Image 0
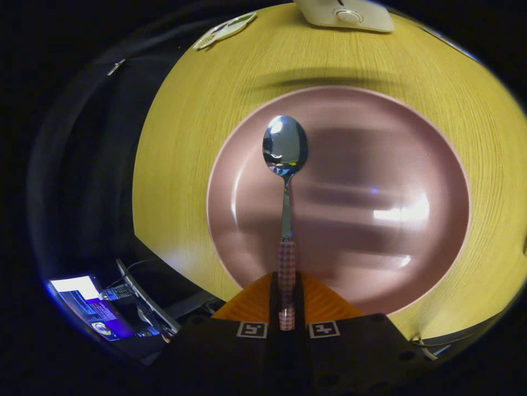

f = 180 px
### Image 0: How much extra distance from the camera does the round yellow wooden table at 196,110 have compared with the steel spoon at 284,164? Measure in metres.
0.073 m

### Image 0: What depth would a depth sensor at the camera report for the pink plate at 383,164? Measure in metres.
0.110 m

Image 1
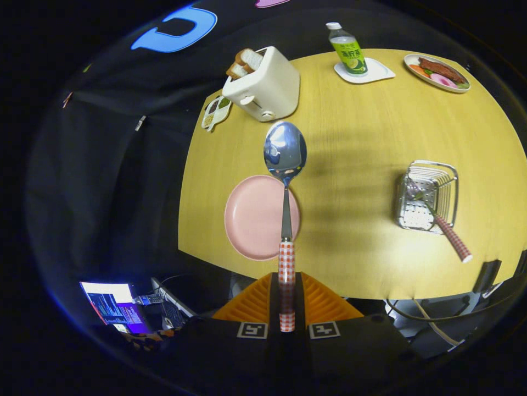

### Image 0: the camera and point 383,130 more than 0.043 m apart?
yes

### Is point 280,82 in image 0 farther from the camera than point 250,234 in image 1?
no

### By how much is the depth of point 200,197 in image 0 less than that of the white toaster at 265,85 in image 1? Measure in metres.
0.078 m

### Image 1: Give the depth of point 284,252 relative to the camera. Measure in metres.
0.127 m

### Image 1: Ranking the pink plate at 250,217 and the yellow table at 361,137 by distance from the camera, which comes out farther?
the pink plate

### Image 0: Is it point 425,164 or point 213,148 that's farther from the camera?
point 213,148

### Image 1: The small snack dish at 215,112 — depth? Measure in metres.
0.614 m

